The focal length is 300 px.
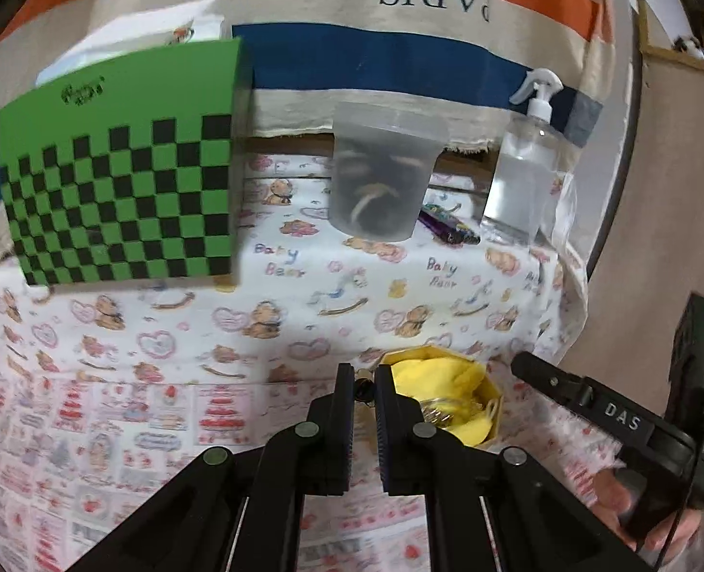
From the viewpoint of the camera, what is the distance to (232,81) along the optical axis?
105 millimetres

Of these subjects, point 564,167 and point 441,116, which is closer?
point 441,116

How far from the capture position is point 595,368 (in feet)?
0.934

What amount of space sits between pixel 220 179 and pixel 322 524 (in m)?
0.228

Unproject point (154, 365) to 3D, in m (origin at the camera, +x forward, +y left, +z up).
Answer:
(0.211, 0.175, -0.068)

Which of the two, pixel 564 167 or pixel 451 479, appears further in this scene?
pixel 564 167

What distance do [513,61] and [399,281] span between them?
0.287m

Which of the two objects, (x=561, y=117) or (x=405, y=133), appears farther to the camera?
(x=561, y=117)

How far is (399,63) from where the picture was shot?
0.217 metres

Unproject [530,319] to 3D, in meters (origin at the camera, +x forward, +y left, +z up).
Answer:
(0.296, -0.205, -0.037)

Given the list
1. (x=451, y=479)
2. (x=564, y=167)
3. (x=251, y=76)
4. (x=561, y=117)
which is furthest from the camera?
(x=564, y=167)

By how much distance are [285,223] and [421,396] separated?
19.8cm

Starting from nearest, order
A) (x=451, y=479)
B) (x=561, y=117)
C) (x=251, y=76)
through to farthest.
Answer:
(x=451, y=479), (x=251, y=76), (x=561, y=117)

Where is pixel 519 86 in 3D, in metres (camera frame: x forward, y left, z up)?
(0.243, -0.190, 0.232)

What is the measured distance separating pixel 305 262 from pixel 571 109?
0.324m

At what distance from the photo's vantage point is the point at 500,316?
301 mm

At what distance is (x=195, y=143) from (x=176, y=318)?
13.4cm

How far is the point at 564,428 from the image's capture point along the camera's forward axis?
25.5 cm

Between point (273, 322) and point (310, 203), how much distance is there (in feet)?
0.415

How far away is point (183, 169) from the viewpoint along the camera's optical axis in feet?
0.401

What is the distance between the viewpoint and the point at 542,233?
310 millimetres

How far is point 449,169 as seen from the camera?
0.338 meters

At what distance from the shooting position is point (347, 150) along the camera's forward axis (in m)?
0.205
